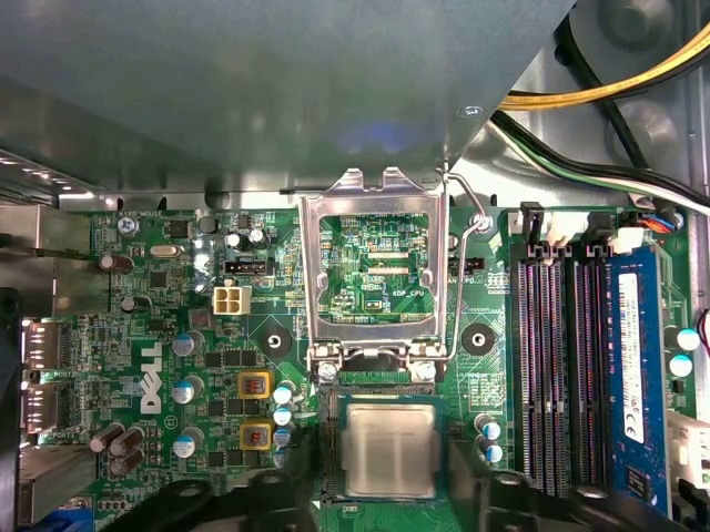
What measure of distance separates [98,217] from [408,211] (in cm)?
11.8

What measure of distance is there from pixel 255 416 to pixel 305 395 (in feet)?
0.065

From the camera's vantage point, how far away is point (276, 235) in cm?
16.6

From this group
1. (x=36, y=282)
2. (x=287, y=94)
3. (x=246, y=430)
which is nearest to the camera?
(x=287, y=94)

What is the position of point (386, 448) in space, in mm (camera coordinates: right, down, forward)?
(11, 62, 153)

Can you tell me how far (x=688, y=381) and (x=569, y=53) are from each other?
0.136m

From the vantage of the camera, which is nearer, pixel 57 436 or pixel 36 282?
pixel 36 282

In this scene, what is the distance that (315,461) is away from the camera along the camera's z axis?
0.144 meters

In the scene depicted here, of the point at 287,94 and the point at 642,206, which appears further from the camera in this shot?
the point at 642,206

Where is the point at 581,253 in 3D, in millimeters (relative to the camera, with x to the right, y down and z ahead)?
(80, -6, 153)

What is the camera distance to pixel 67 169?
14.2cm

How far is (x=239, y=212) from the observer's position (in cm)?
16.6

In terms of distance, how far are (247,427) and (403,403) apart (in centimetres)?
5.6

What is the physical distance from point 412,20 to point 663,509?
0.491 ft

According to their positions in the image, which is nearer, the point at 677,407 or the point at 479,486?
the point at 479,486

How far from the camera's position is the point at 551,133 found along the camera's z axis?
0.579 ft

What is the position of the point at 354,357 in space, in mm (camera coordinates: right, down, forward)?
(0, 31, 159)

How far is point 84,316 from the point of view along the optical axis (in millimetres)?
165

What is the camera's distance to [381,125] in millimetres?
108

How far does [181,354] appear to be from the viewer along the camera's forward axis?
6.14 inches

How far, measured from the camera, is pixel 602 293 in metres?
0.154

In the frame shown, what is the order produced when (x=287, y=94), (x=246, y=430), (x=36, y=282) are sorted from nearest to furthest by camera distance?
(x=287, y=94) < (x=36, y=282) < (x=246, y=430)
